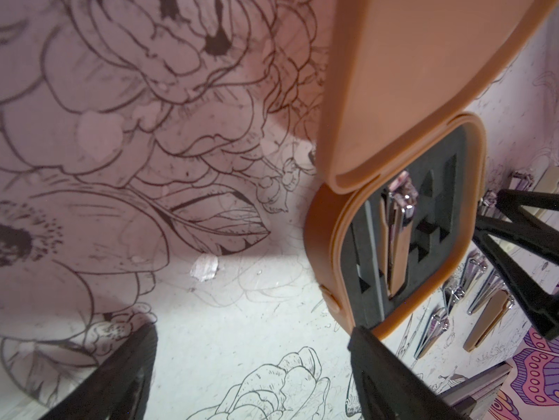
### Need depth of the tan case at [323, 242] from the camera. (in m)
I'd say 0.104 meters.

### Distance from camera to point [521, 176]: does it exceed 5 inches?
yes

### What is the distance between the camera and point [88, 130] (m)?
Close to 0.061 meters.

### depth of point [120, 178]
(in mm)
Estimated at 69 millimeters.

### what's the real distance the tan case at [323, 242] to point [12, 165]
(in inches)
Just about 4.1 inches.

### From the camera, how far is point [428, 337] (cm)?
That's 24.6 centimeters.

